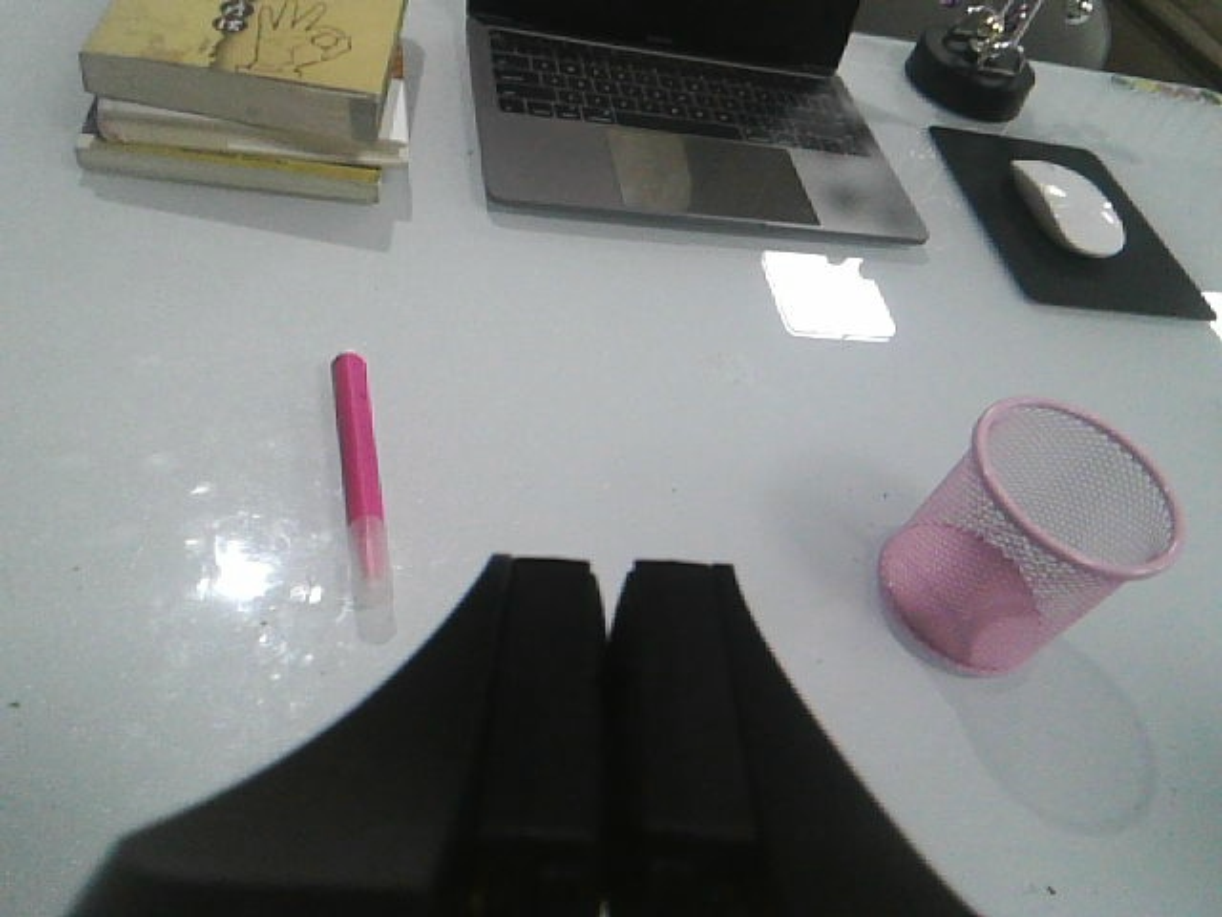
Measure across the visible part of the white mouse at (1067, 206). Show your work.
Physical size ≈ 10.0 cm
Edge pixels: (1021, 160), (1114, 253)
Size in the image = √((1114 - 1021)² + (253 - 160)²) = 132 px
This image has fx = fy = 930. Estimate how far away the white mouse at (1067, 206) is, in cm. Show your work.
Depth = focal length · physical size / size in the image = 930 · 10.0 / 132 = 70.5 cm
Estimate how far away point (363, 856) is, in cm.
6.2
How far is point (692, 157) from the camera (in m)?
0.63
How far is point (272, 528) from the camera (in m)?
0.39
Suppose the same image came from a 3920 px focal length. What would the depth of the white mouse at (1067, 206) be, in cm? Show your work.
Depth = focal length · physical size / size in the image = 3920 · 10.0 / 132 = 297.0 cm
